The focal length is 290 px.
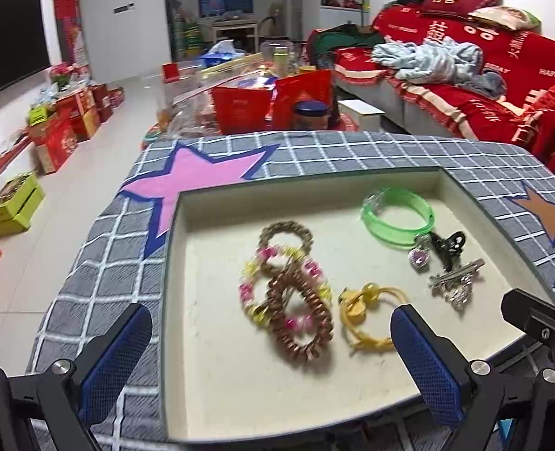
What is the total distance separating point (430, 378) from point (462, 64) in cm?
179.9

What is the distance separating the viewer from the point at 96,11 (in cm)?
281.8

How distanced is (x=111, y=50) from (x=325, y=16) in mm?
3423

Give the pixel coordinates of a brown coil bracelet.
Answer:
(300, 319)

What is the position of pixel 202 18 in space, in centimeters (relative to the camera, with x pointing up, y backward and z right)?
(398.8, -436.7, -141.9)

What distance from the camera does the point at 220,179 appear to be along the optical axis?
13.49 inches

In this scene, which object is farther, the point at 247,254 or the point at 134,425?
the point at 247,254

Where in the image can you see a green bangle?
(397, 216)

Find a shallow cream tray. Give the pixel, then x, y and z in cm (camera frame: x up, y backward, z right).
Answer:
[220, 399], at (-10.5, -14.9, -3.4)

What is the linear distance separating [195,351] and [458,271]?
213 mm

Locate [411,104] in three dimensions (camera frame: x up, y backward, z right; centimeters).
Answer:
(64.8, -132.5, 72.4)

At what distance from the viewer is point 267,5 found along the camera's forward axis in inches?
175.23

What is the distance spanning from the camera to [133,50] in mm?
3444

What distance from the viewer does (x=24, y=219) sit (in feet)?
3.619

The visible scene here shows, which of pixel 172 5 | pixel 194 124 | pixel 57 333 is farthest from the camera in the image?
pixel 172 5

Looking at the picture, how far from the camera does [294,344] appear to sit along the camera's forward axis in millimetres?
167

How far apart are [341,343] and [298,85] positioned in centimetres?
71.0

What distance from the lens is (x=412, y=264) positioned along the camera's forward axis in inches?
8.83

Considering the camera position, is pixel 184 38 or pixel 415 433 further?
pixel 184 38

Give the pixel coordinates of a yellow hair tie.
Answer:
[361, 310]

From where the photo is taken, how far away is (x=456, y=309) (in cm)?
18.8

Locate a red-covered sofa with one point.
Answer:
[553, 60]
